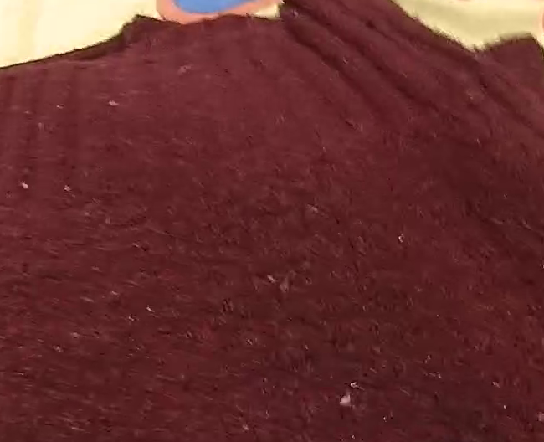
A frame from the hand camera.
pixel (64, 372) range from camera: 0.11 meters
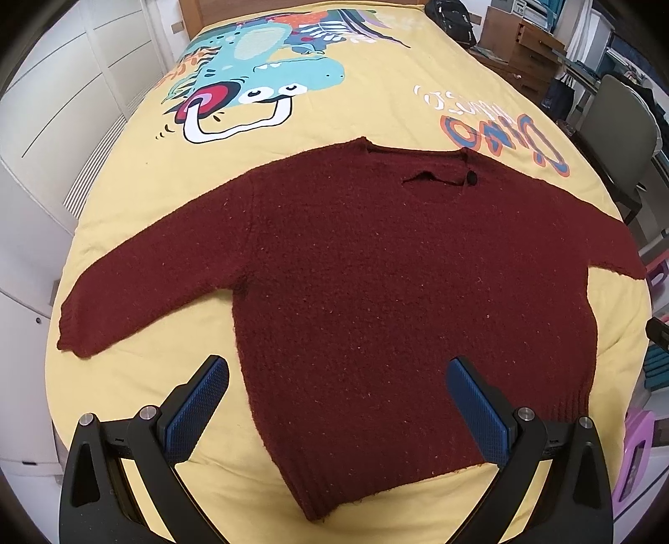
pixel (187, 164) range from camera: 0.38 meters
